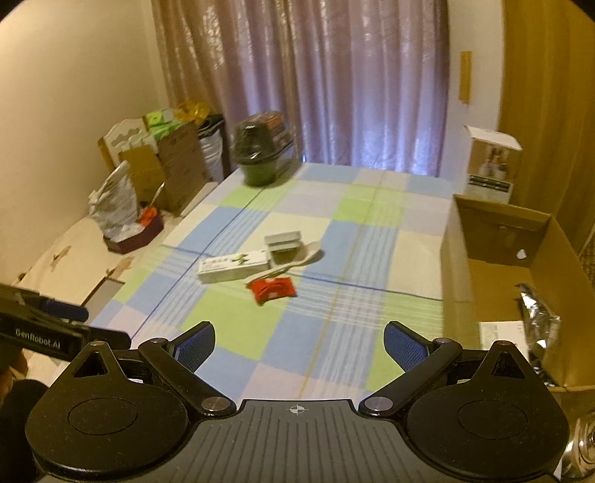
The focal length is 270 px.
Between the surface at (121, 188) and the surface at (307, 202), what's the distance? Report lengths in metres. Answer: 0.940 m
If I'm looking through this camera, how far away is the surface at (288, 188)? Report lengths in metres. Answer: 0.713 m
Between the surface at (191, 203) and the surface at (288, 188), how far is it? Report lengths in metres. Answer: 0.870 m
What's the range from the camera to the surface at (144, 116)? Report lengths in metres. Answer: 1.320 m
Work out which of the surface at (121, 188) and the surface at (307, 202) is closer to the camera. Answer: the surface at (307, 202)
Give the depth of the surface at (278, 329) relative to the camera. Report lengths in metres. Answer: 0.396 m
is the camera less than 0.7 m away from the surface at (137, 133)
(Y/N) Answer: N
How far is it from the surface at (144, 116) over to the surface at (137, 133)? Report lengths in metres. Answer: 0.109 m
